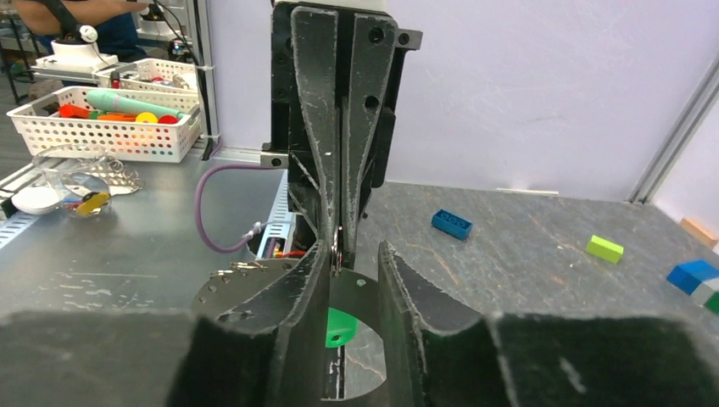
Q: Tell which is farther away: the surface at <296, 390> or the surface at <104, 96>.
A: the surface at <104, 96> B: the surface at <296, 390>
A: A
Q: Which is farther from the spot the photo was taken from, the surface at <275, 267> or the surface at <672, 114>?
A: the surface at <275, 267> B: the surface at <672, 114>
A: B
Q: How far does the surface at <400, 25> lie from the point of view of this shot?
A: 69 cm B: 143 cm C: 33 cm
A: A
